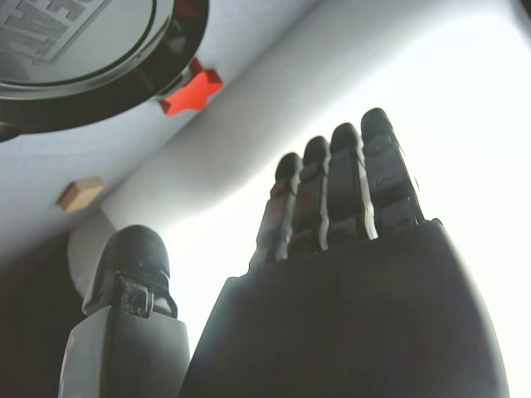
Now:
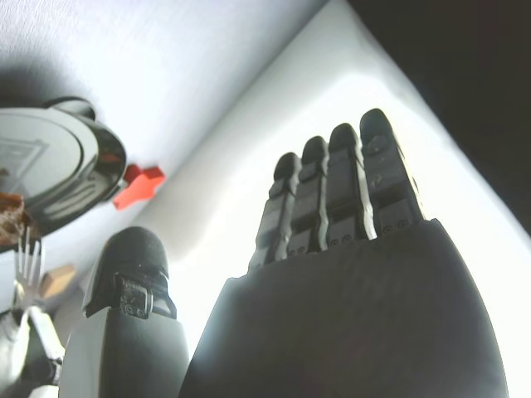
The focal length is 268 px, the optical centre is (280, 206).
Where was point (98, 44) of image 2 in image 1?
out of view
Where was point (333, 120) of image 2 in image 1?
[418, 30]
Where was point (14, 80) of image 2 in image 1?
out of view
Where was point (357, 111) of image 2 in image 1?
[448, 23]
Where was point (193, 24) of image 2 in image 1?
out of view
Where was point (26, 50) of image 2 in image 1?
out of view
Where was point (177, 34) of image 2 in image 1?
out of view
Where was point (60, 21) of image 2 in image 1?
out of view
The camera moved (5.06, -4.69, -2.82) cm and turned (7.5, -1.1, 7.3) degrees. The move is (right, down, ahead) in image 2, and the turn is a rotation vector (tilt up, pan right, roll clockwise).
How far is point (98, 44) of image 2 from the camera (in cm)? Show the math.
Same point in image 1: out of view, so can't triangulate
Depth by eye ≈ 14.0 cm
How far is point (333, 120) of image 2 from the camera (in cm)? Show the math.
Same point in image 1: (418, 30)
Lens distortion: small
Corrected for the turn = (418, 30) rotated by (-7.5, 1.1, -7.3) degrees = (394, 60)
Shift in x = 394 − 333 = 61 px
Pixels from centre = 394 − 280 = 114 px
Depth = (focal length × move right − pixels from centre × move ahead) / shift = (268 × 5.06 − 114 × (-2.82)) / 61 = (1356.08 − (-321.48)) / 61 = 1677.56 / 61 = 27.5 cm
